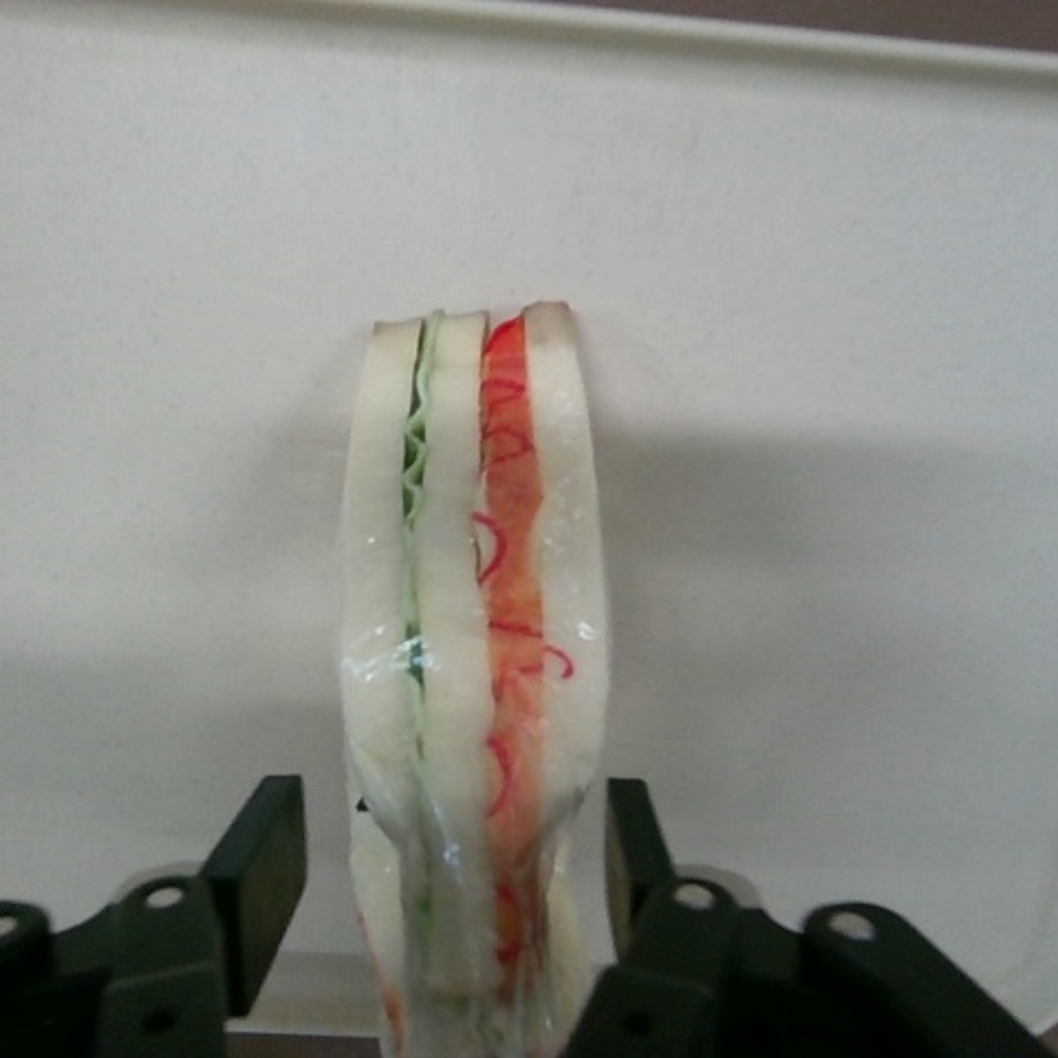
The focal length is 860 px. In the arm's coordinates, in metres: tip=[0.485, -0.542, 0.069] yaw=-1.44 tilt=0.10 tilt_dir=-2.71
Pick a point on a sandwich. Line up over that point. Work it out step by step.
Sandwich: at (472, 664)
Where the gripper would land: (458, 814)
Offset right in the image ≈ 0.004 m
Offset up in the image ≈ 0.034 m
Image right, in the arm's axes = (cos(yaw), sin(yaw)) = (cos(-1.44), sin(-1.44)) = (0.130, -0.991)
Image up, in the arm's axes = (-sin(yaw), cos(yaw)) = (0.991, 0.130)
Move = offset right × image right + offset up × image up = 0.004 × (0.130, -0.991) + 0.034 × (0.991, 0.130) = (0.034, 0.000) m
Target = tip + move = (0.485, -0.542) + (0.034, 0.000) = (0.519, -0.542) m
Length of the move = √(0.034² + 0.000²) = 0.034 m
Lined up before moving (within 0.02 m)? 0.034 ≥ 0.02, so no
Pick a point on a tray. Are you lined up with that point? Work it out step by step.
Tray: at (78, 333)
Where the gripper would land: (458, 814)
Offset right in the image ≈ -0.087 m
Offset up in the image ≈ 0.089 m
Image right, in the arm's axes = (cos(yaw), sin(yaw)) = (cos(-1.44), sin(-1.44)) = (0.130, -0.991)
Image up, in the arm's axes = (-sin(yaw), cos(yaw)) = (0.991, 0.130)
Move = offset right × image right + offset up × image up = -0.087 × (0.130, -0.991) + 0.089 × (0.991, 0.130) = (0.077, 0.098) m
Target = tip + move = (0.485, -0.542) + (0.077, 0.098) = (0.562, -0.444) m
Length of the move = √(0.077² + 0.098²) = 0.125 m
Lined up (within 0.02 m)? 0.125 ≥ 0.02, so no
